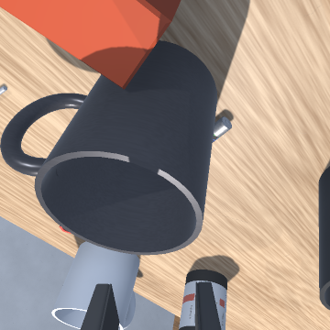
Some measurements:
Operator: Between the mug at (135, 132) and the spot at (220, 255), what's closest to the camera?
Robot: That would be the mug at (135, 132).
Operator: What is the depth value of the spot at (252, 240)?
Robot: I'd estimate 32.4 centimeters.
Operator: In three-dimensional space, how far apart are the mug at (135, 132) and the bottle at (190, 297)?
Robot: Estimated: 30.7 centimeters.
